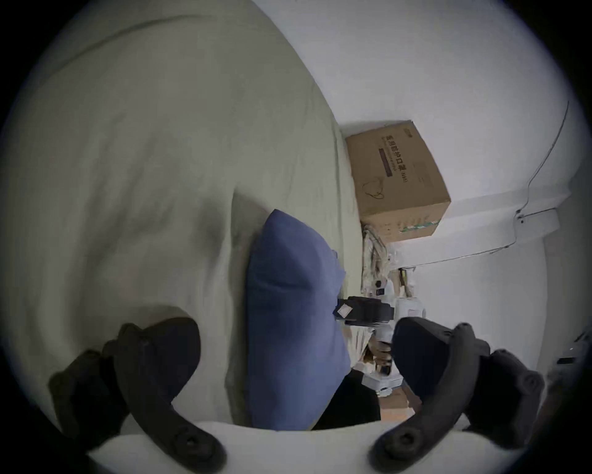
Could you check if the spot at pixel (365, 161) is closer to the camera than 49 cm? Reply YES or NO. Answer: NO
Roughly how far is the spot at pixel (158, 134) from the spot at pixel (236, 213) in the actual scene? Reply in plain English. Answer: I get 7.9 cm.
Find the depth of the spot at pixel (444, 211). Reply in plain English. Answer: Depth: 70.8 cm.
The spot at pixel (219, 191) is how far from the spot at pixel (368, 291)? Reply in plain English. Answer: Roughly 67.1 cm in a straight line.
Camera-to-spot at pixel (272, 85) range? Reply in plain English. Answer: I'd estimate 20.6 cm.
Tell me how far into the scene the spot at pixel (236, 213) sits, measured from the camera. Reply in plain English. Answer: I'd estimate 12.6 cm.
